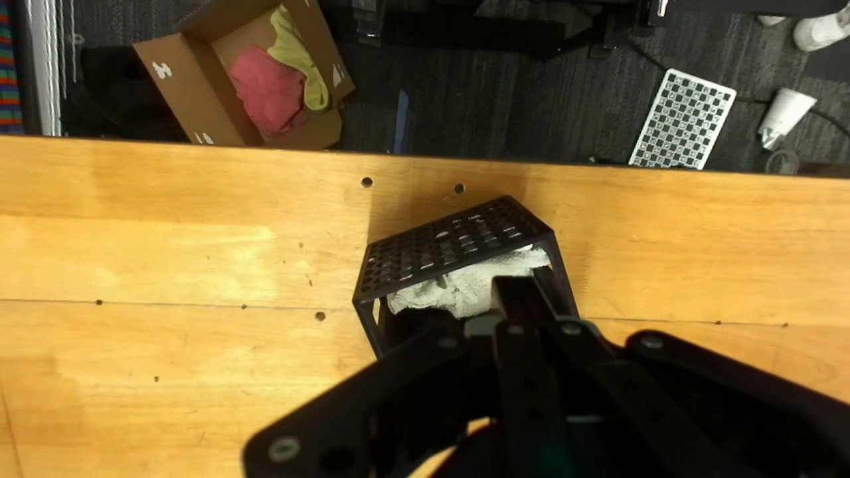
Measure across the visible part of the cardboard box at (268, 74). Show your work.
Physical size ~ 38.8 cm
Endpoints: (151, 74), (348, 74)
Size in pixels = 348 - 151 = 197 px
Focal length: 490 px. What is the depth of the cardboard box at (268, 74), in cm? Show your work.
Depth = focal length * physical size / size in pixels = 490 * 38.8 / 197 = 96.5 cm
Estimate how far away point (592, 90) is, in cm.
124.9
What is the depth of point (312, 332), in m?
0.454
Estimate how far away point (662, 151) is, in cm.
129.2
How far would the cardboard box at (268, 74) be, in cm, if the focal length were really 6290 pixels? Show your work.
Depth = focal length * physical size / size in pixels = 6290 * 38.8 / 197 = 1238.8 cm
